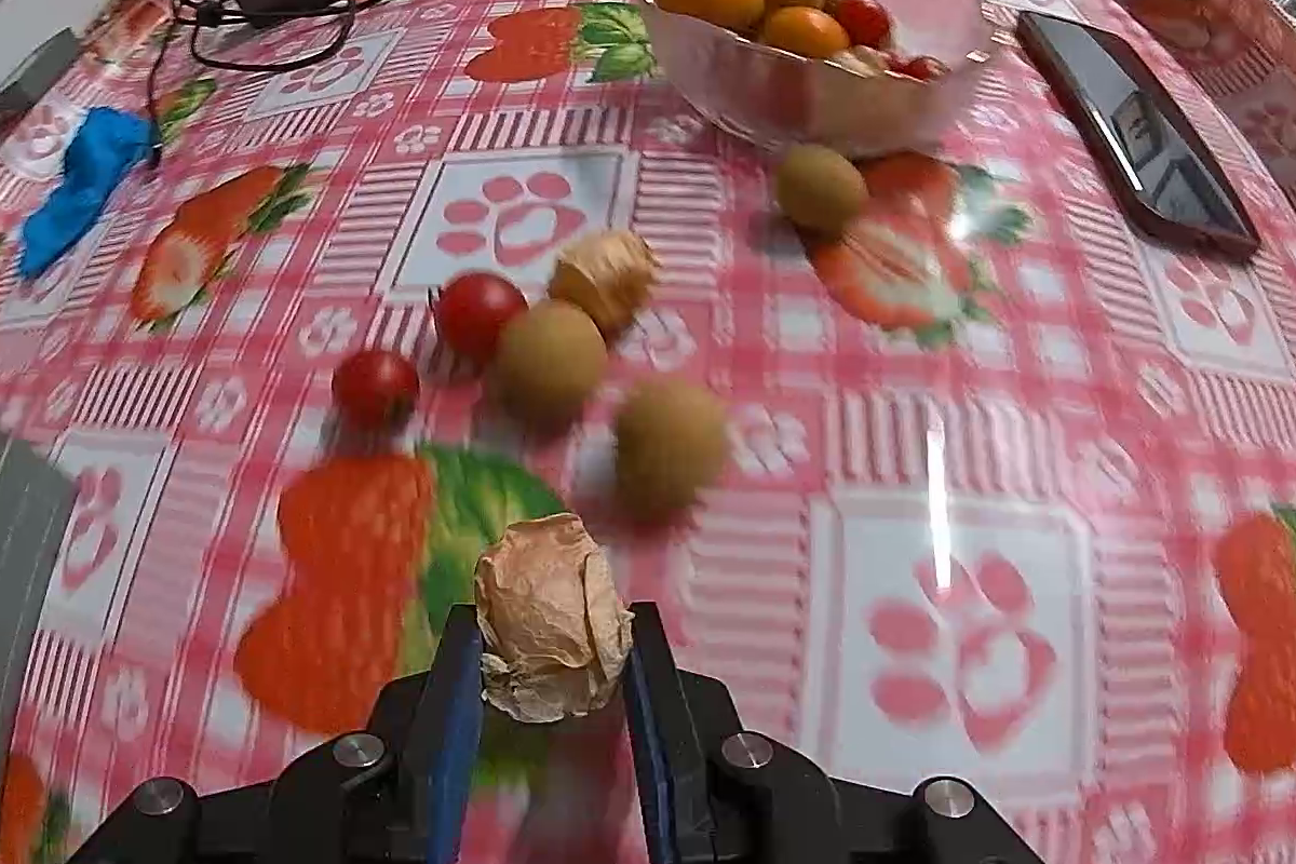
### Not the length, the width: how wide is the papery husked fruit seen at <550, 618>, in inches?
1.0 inches.

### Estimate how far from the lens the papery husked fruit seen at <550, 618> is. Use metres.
0.110 metres.

